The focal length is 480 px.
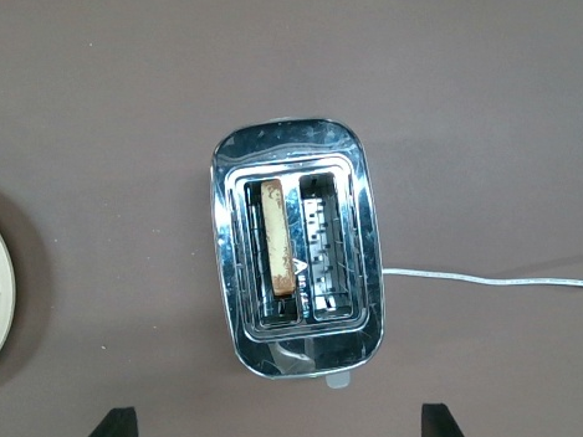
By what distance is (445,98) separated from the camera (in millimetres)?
639

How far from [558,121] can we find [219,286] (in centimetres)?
50.6

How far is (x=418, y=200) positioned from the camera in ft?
2.086

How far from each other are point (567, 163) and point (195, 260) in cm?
51.5

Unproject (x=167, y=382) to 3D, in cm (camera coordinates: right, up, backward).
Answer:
(-16.6, -22.0, -64.0)

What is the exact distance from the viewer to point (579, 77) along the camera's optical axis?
634 mm

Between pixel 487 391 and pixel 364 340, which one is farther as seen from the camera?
pixel 487 391

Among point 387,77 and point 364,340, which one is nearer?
point 364,340

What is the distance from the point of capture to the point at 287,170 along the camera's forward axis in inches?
18.08

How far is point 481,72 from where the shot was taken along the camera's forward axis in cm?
63.8

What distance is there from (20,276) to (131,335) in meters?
0.168

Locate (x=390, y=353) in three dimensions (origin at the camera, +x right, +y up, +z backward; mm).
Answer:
(133, -181, -631)

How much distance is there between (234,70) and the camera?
648 mm

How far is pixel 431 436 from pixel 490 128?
581 mm

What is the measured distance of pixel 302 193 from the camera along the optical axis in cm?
50.7

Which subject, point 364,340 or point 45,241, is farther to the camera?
point 45,241

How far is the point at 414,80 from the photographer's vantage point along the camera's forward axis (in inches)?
25.21

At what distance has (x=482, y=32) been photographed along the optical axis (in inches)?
25.18

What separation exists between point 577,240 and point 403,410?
0.329m

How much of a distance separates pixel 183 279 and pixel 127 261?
0.257 ft

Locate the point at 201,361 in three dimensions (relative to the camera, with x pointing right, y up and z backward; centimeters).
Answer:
(-11.9, -19.2, -63.9)
